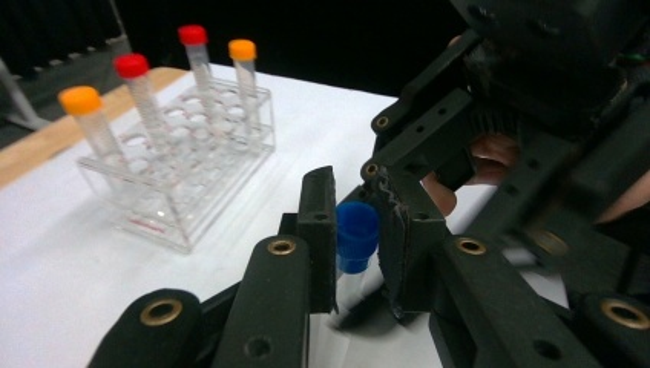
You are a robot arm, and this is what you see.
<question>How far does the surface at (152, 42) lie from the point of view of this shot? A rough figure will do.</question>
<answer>about 1.26 meters</answer>
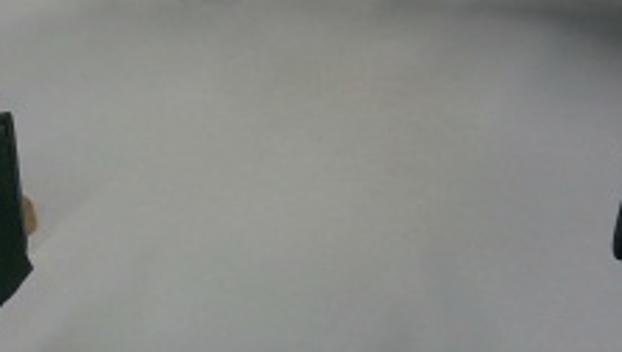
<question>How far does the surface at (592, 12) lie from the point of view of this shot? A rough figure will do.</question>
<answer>about 0.39 meters</answer>
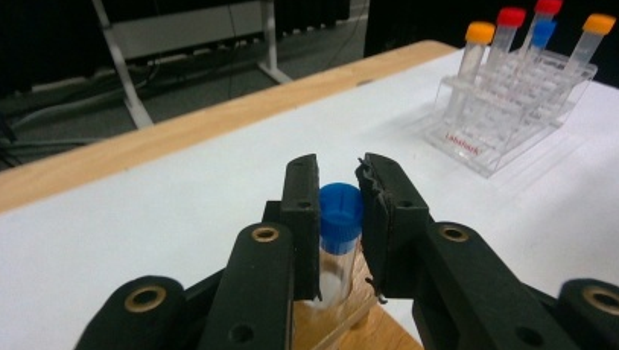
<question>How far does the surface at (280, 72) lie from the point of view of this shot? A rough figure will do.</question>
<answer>about 1.84 meters</answer>
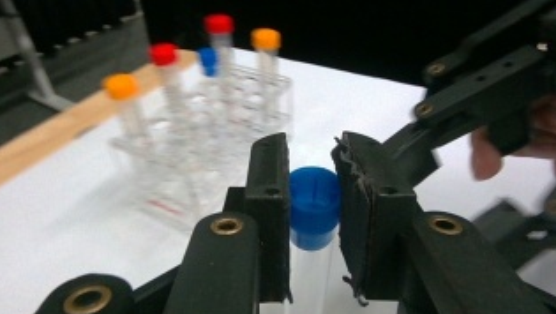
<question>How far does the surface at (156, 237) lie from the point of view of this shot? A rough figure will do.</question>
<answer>about 0.32 meters</answer>
